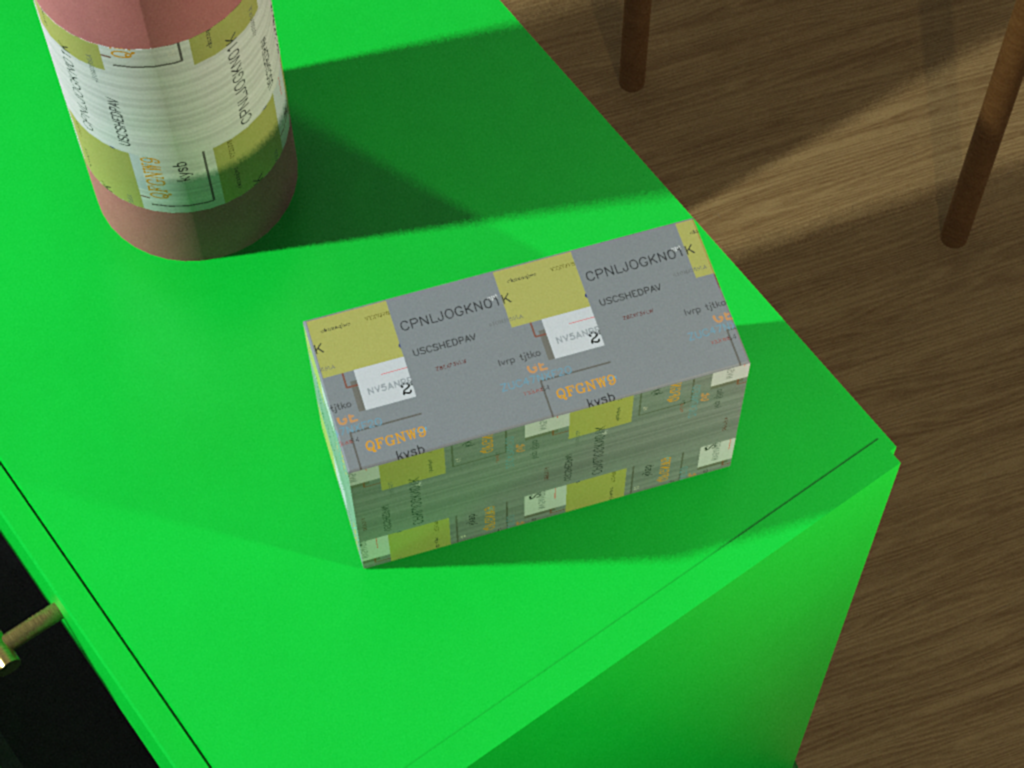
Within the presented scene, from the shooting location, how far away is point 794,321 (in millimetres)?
2306

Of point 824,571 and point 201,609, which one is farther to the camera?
point 824,571

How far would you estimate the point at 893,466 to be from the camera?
924 mm

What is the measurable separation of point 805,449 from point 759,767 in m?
0.355

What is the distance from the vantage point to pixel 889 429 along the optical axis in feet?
7.386

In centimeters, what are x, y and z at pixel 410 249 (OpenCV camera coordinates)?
(-4.3, -5.7, 97.1)

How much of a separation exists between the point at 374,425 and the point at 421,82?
0.232 meters

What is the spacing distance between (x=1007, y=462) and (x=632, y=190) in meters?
1.334

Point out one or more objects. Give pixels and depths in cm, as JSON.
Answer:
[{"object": "box", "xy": [528, 391], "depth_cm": 83.7}]

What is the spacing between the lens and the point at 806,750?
210.4 centimetres

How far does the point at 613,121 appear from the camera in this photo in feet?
7.923

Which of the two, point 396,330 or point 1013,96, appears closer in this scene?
point 396,330

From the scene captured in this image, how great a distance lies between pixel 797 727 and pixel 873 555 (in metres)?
0.997

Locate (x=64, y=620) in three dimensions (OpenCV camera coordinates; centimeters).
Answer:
(-19.1, 10.1, 97.1)

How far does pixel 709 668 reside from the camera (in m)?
0.990

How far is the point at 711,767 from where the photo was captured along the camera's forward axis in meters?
1.153

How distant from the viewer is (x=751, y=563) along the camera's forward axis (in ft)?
2.969

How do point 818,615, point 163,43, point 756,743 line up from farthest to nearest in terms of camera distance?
1. point 756,743
2. point 818,615
3. point 163,43
